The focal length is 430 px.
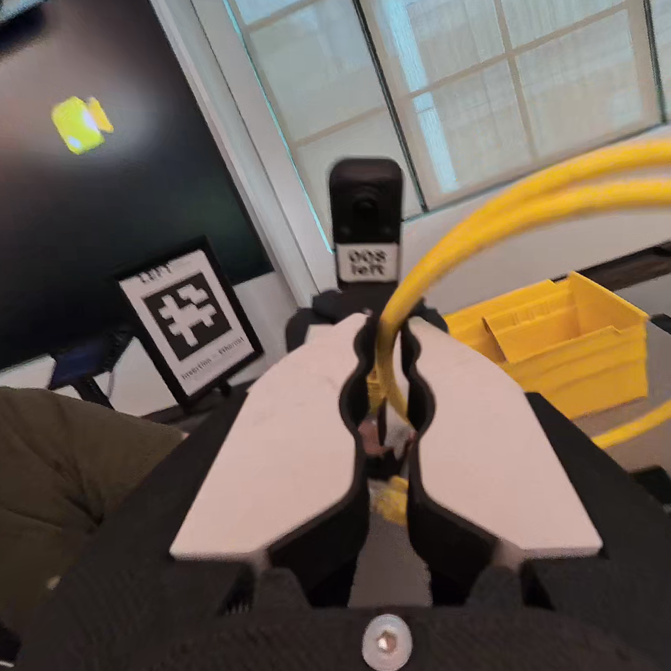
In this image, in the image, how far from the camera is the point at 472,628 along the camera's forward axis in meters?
0.05

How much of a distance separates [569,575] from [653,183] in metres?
0.08

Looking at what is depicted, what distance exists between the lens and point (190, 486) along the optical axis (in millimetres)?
78

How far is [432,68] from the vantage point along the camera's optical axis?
8.466 feet

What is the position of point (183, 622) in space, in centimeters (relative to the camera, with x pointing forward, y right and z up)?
(5.8, -1.9, -3.7)

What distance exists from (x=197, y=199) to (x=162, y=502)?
158.0 cm

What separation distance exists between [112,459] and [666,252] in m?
3.13

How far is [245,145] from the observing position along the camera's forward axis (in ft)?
9.02

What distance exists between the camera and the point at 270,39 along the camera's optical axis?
8.857 ft

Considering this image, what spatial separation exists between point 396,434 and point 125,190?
1.64m

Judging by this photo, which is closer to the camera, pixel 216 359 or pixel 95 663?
pixel 95 663

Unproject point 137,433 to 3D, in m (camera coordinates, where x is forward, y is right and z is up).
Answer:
(0.477, -0.199, -0.102)

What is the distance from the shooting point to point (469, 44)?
8.204 feet

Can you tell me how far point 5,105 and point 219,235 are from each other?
74.6 cm

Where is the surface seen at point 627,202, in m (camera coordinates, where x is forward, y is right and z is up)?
(0.085, 0.063, 0.029)

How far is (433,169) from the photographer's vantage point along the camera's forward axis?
275.9cm

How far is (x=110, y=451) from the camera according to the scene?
459 mm

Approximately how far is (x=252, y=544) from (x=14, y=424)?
469 millimetres

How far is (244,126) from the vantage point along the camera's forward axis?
110.83 inches
